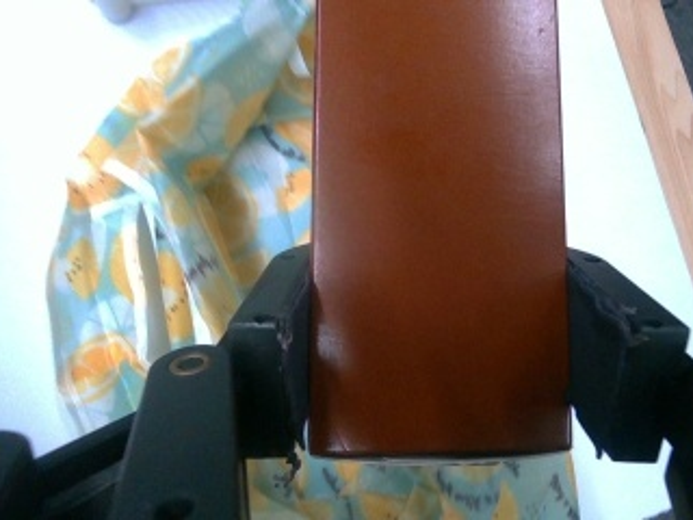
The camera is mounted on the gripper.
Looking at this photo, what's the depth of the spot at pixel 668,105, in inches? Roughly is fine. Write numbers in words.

Fourteen inches.

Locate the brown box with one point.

438,217

